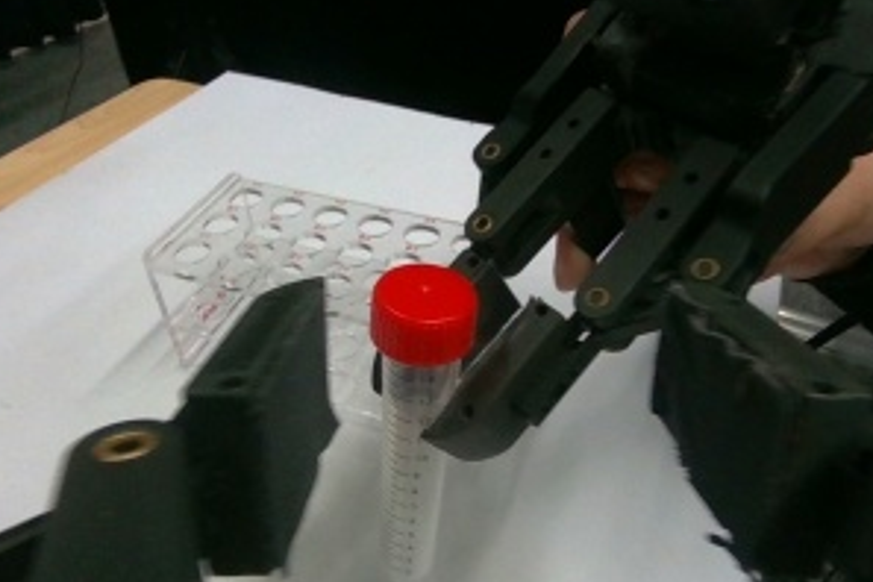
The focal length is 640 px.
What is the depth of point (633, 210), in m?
0.189
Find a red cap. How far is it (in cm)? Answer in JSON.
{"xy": [424, 304], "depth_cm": 12.8}
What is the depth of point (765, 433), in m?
0.069
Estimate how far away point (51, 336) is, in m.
0.353
